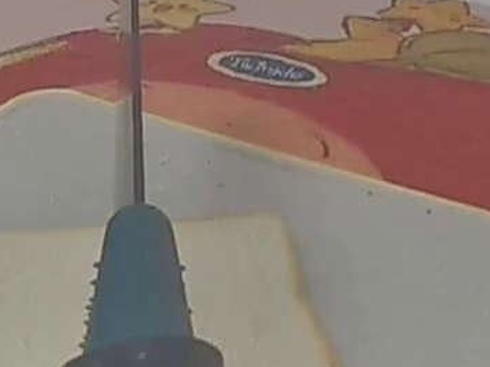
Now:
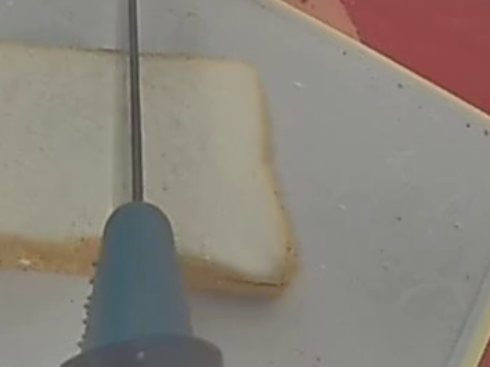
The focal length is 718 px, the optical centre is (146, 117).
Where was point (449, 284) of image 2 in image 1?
out of view
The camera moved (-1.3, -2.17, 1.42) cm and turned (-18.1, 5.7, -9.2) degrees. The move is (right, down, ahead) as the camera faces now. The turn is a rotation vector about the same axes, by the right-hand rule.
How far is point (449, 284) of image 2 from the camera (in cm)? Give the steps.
Match in image 1: out of view, so can't triangulate
Depth by eye: about 19.0 cm
